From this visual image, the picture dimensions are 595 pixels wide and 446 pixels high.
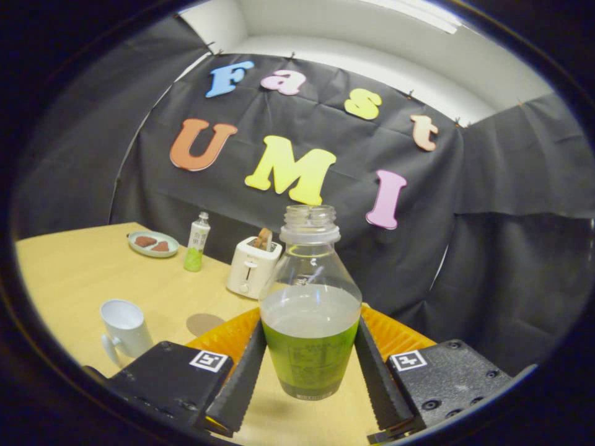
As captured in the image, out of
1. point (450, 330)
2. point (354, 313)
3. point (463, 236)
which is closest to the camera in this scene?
point (354, 313)

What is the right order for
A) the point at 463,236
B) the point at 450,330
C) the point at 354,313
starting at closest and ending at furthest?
the point at 354,313, the point at 450,330, the point at 463,236

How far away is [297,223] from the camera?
4.20 inches

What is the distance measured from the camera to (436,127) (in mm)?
820

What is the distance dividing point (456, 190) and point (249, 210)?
1022 millimetres

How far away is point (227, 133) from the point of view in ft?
2.55

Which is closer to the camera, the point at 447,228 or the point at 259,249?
the point at 259,249

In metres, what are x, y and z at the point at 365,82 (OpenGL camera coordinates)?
(0.345, 0.876, -0.761)

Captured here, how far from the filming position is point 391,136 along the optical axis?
80.8 cm

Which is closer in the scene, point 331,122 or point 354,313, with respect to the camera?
point 354,313

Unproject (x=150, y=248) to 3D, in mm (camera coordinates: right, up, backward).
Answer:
(-520, -95, -552)

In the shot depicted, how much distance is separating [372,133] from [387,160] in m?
0.17

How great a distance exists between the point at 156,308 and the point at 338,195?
77.6 centimetres

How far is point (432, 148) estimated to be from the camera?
82.3cm

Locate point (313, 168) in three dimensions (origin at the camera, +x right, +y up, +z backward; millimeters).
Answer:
(67, 263, -815)

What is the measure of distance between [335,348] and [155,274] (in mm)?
555

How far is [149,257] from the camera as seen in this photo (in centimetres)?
52.2

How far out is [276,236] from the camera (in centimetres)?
80.0

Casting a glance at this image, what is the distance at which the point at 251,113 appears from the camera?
774 millimetres

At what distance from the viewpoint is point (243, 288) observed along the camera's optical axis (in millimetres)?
526

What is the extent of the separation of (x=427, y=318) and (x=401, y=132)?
106.5 cm

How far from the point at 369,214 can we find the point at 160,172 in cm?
98.5
